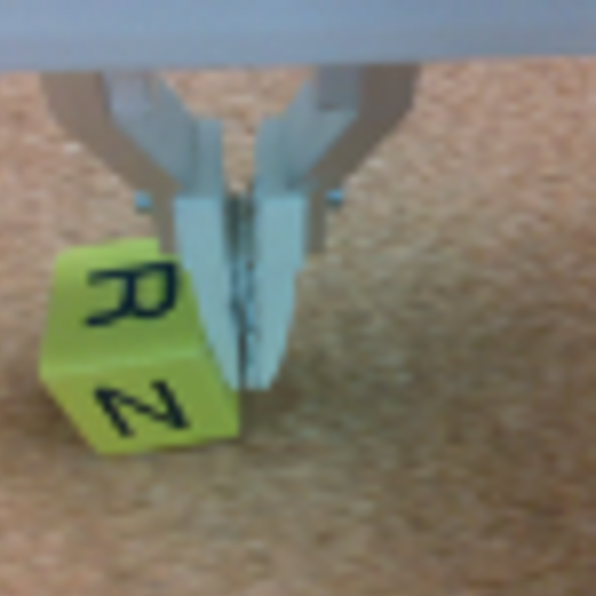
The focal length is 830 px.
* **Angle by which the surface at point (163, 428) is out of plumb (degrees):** 1
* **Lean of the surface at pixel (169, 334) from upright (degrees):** 81
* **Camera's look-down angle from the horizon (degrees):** 52
